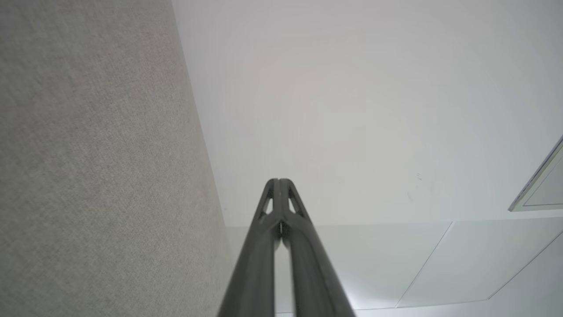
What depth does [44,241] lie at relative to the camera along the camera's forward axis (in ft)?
0.384

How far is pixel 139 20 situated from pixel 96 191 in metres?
0.165

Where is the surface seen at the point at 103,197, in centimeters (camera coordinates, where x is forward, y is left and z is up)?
(15.5, 13.2, -3.3)

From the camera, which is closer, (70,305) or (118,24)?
(70,305)

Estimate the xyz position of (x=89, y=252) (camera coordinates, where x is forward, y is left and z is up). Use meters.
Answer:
(0.143, 0.133, -0.070)

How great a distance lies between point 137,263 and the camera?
0.182 metres

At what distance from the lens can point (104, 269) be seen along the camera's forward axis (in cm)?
15.3

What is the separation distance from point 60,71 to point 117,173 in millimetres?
80

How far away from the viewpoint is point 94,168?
15.0cm

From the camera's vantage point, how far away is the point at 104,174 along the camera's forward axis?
158 mm

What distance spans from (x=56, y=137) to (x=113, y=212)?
0.068 m

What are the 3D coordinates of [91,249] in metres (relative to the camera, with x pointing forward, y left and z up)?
(0.145, 0.134, -0.069)

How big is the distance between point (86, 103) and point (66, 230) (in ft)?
0.281

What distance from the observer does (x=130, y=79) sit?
18.7cm

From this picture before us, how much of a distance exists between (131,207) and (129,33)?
155 mm

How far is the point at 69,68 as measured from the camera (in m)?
0.135

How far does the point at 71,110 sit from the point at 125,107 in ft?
0.149

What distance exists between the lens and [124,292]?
0.167 meters

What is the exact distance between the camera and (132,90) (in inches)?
7.41
